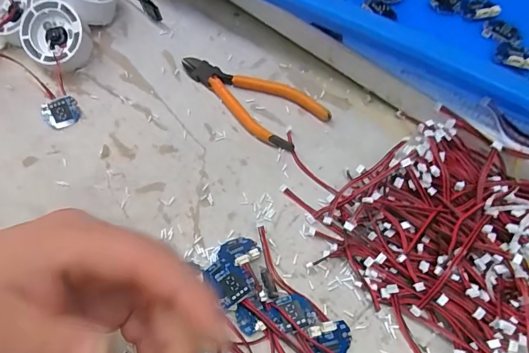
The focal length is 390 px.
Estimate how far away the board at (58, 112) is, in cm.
32.5
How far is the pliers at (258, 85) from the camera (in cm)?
32.6
